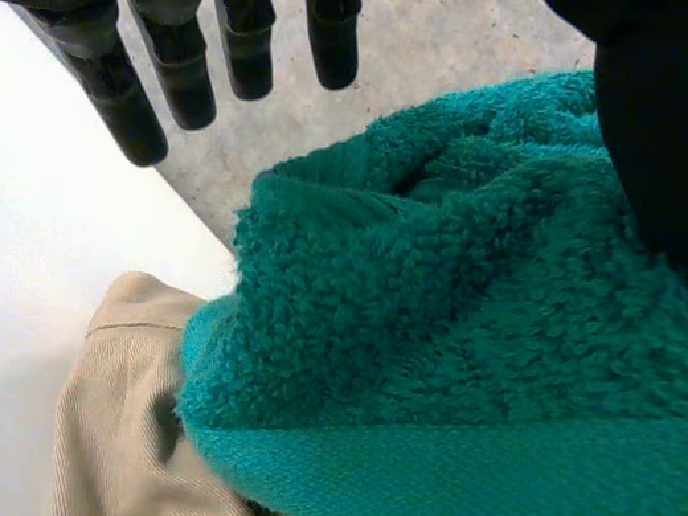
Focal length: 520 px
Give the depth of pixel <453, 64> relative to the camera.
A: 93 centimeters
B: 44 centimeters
B
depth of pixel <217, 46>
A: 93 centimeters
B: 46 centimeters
B
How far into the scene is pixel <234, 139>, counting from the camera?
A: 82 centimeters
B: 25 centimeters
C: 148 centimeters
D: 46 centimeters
D
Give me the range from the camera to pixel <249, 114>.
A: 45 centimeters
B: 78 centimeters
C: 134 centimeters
A
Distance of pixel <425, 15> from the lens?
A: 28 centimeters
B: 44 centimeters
B
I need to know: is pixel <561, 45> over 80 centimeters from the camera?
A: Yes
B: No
B
